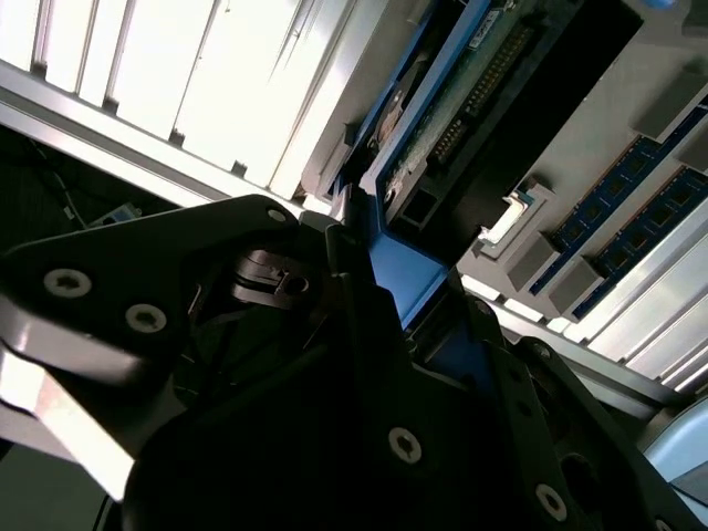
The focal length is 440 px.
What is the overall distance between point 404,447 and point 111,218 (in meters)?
1.308

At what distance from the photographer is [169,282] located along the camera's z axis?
0.075 m

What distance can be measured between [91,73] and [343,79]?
0.460 feet

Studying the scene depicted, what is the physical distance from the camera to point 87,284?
0.067 meters

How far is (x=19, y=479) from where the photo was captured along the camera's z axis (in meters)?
1.310

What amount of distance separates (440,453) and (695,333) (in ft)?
1.167

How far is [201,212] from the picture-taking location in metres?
0.098

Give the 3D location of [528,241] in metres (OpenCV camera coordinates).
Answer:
(0.111, -0.014, 0.276)

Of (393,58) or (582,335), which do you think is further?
(582,335)

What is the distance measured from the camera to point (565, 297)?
282 mm

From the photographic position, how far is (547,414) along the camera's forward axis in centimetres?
10.5

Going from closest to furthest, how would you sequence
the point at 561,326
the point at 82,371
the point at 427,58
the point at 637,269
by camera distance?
the point at 82,371 → the point at 427,58 → the point at 637,269 → the point at 561,326

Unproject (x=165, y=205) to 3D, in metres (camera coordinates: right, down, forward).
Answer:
(-0.504, -0.156, 1.173)

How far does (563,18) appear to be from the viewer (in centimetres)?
9.4

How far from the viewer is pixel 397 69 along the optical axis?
223 millimetres

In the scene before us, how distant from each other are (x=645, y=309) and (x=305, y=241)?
303mm

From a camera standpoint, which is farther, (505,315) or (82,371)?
(505,315)

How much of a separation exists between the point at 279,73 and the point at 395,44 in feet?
0.212

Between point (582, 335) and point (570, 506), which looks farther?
point (582, 335)

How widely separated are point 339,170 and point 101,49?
0.145 meters

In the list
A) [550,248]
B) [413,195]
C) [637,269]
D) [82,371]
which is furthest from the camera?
[637,269]

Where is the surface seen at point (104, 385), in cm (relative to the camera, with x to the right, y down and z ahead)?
(-3.7, 1.8, 6.4)

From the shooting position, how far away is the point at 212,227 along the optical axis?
95mm
